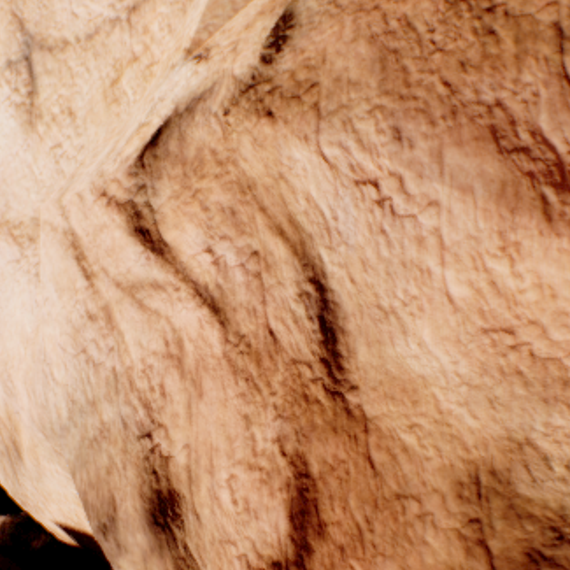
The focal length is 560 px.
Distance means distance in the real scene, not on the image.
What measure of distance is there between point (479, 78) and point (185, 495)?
2.79 meters

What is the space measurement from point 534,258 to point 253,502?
1948 mm

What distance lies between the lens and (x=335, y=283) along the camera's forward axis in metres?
3.04

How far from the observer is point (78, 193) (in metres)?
3.93

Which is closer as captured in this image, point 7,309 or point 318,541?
point 318,541

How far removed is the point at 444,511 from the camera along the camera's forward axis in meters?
2.88

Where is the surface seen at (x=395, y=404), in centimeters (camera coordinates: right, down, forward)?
(56, 63, 296)

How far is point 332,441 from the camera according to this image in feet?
10.1

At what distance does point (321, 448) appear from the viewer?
307cm

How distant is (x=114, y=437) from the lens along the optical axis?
12.5ft

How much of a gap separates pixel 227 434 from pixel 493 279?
5.53 ft

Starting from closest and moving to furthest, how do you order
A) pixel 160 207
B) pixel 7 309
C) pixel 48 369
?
pixel 160 207 → pixel 48 369 → pixel 7 309

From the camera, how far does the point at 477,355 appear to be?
9.12ft

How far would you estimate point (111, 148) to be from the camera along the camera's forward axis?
4.14 m

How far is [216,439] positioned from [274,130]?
5.93 feet

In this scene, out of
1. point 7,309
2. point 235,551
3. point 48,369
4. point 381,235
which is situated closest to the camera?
point 381,235

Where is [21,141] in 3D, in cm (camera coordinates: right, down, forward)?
(-260, -140, 540)

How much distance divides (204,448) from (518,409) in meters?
1.75

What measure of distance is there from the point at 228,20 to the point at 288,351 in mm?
2378

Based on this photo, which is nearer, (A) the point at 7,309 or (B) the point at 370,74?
(B) the point at 370,74

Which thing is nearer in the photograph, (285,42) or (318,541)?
(318,541)

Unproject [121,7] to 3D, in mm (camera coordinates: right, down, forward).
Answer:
(-1405, -2313, 4895)

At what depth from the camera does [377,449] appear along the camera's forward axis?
118 inches
